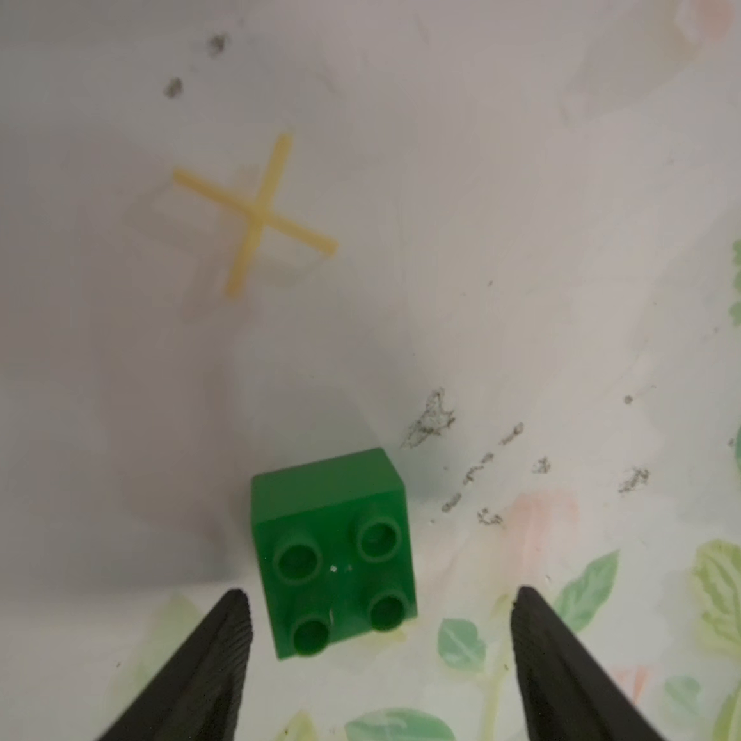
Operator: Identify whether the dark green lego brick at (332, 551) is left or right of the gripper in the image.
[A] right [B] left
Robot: B
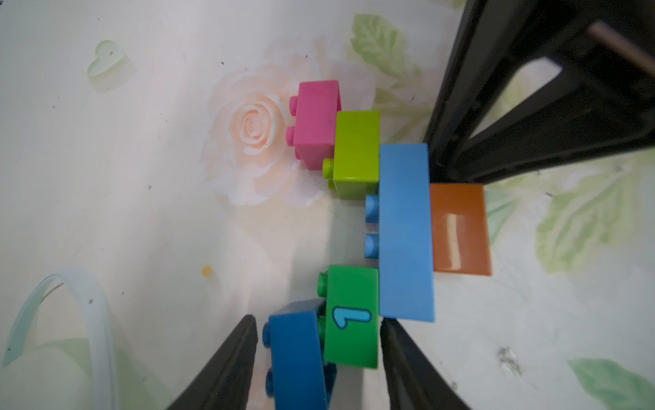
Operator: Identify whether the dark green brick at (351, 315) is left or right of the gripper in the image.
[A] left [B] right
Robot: B
